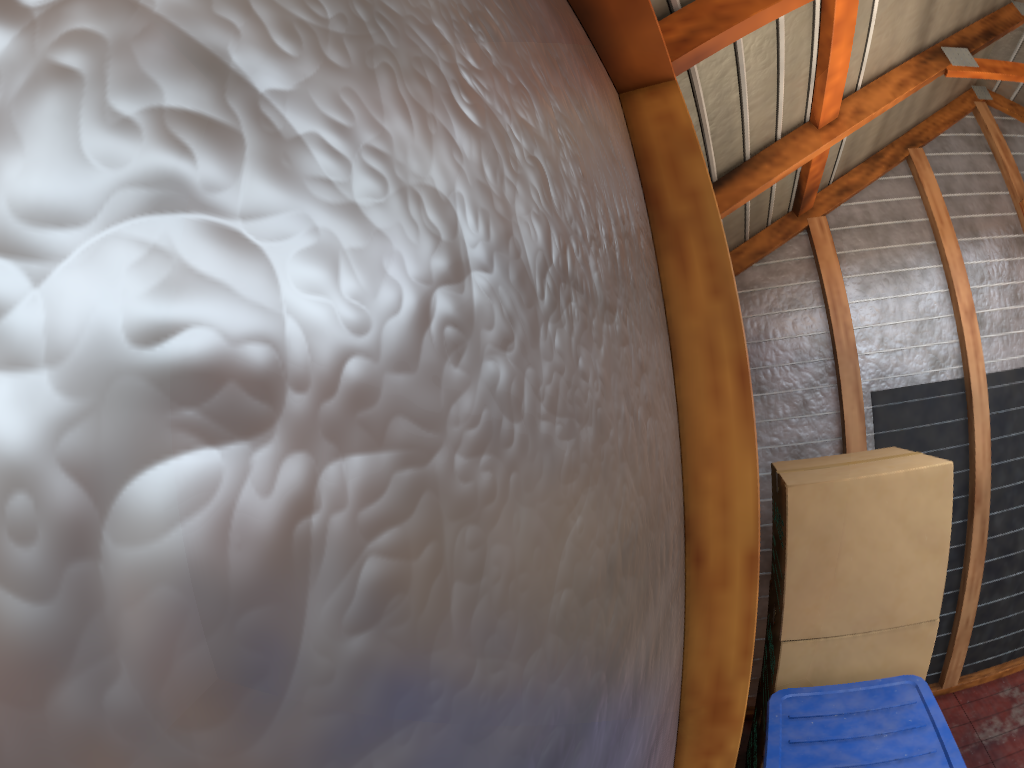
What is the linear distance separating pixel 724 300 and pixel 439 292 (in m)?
0.43

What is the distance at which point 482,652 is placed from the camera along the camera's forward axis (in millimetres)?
96

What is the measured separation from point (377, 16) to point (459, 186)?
57 millimetres

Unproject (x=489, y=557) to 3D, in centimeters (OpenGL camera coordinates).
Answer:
(-0.6, -4.5, -10.6)

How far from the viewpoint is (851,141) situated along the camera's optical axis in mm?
1064

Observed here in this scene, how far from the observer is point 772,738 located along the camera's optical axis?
0.57m

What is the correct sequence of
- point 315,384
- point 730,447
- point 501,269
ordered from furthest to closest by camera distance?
point 730,447 > point 501,269 > point 315,384

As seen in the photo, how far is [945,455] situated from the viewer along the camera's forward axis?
1.09 metres

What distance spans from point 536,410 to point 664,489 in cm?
25.1

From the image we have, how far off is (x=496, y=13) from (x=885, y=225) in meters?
1.96

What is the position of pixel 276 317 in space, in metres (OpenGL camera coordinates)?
(-0.037, 0.010, -0.061)

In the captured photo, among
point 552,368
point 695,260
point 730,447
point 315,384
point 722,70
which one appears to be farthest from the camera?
point 722,70

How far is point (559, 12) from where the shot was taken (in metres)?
0.29

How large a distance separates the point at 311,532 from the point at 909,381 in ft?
6.43

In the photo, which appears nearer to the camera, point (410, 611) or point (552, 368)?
point (410, 611)

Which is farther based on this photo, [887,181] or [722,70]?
[887,181]

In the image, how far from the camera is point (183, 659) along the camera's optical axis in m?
0.04

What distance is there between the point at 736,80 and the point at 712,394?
72.0 cm

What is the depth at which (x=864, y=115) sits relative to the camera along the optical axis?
769 millimetres

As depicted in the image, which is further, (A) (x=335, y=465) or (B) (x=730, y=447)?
(B) (x=730, y=447)

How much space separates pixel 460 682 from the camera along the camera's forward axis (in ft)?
0.28

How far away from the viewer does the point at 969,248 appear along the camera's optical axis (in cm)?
103.6

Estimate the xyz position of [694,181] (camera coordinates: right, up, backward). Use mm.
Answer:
(223, 248, -461)
